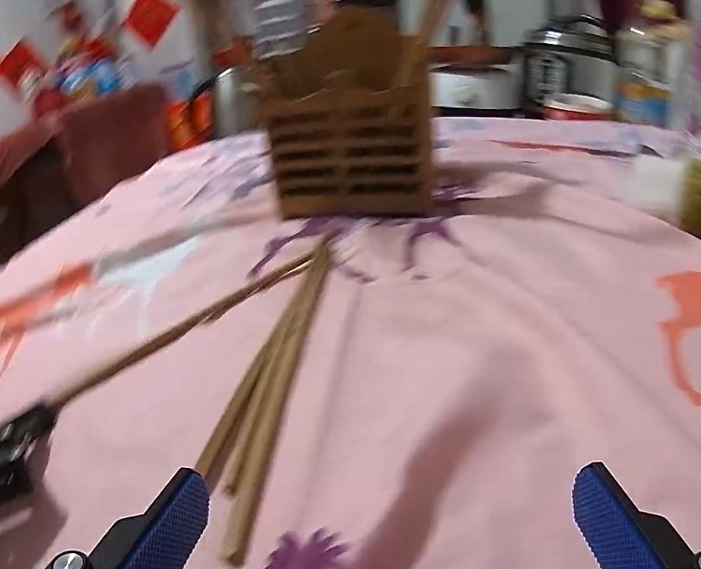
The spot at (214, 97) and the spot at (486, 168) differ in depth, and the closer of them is the spot at (486, 168).
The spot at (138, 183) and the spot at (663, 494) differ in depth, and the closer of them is the spot at (663, 494).
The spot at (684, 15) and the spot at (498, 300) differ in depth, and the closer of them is the spot at (498, 300).
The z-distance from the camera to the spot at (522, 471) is 6 in.
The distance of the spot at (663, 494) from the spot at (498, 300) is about 6 in.
